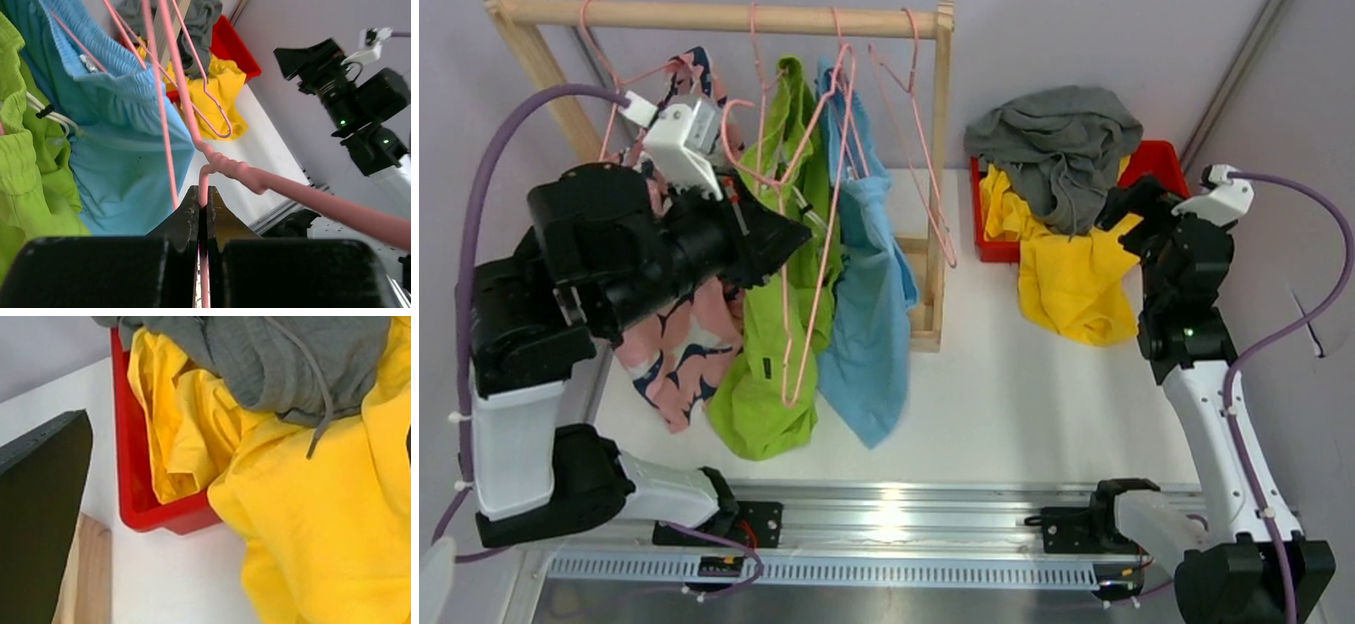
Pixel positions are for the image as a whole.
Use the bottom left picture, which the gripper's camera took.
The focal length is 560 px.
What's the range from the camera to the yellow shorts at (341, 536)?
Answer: 419 mm
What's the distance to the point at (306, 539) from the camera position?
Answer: 423 mm
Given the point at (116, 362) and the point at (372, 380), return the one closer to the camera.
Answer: The point at (372, 380)
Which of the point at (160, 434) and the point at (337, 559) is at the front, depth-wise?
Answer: The point at (337, 559)
